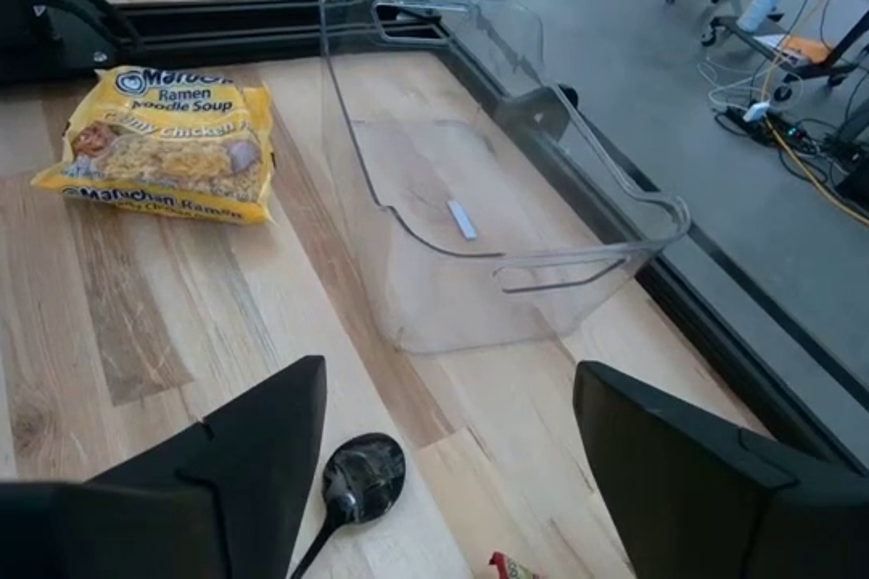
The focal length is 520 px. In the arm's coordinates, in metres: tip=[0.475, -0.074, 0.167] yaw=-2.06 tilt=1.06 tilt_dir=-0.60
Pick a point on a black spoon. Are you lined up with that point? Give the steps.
Black spoon: pixel (348, 483)
Spot straight below the gripper: (358, 567)
Error right in the image ≈ -0.009 m
Error up in the image ≈ 0.035 m
Image right, in the arm's axes = (cos(yaw), sin(yaw)) = (cos(-2.06), sin(-2.06)) = (-0.470, -0.883)
Image up, in the arm's axes = (-sin(yaw), cos(yaw)) = (0.883, -0.470)
Move = error right × image right + error up × image up = -0.009 × (-0.470, -0.883) + 0.035 × (0.883, -0.470) = (0.035, -0.009) m
New position = tip + move = (0.475, -0.074) + (0.035, -0.009) = (0.510, -0.083) m
Length of the move = √(0.035² + (-0.009)²) = 0.036 m
Lined up (within 0.02 m)? 0.036 ≥ 0.02, so no
